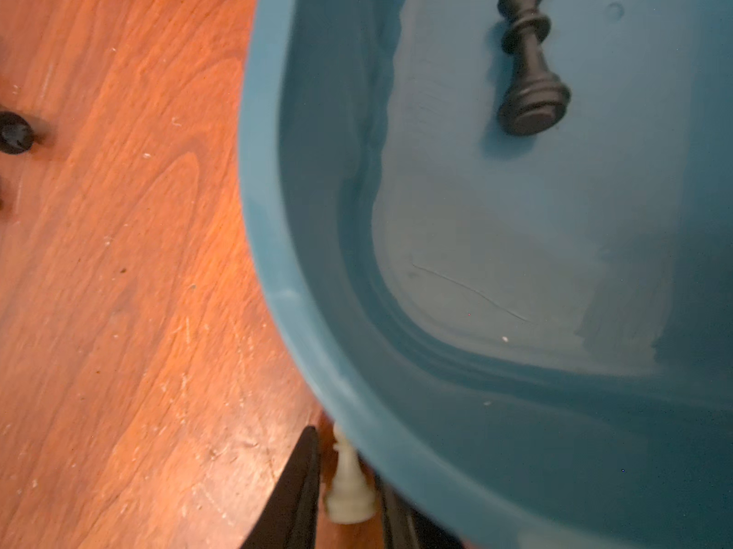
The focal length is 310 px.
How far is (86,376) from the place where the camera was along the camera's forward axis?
0.343 ft

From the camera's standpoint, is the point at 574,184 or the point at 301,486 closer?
the point at 301,486

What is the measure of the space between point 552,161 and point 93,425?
17.3cm

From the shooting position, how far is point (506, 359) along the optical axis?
94mm

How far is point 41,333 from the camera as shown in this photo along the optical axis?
4.19 inches

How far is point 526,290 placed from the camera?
9.6 centimetres

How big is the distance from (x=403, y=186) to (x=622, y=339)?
3.06 inches

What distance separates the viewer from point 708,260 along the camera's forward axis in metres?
0.093

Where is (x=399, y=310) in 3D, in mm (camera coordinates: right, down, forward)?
(10, 11, 97)

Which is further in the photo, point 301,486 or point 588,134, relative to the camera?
point 588,134

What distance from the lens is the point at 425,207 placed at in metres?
0.100

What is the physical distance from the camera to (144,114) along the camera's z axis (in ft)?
0.364

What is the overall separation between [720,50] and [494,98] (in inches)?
2.69

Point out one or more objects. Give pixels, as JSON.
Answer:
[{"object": "blue box", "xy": [280, 294]}]

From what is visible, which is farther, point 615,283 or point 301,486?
point 615,283

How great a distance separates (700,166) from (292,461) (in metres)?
0.141

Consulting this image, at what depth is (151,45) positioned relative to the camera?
11.4 centimetres

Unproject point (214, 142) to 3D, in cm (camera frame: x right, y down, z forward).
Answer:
(-5.5, -4.4, 10.9)
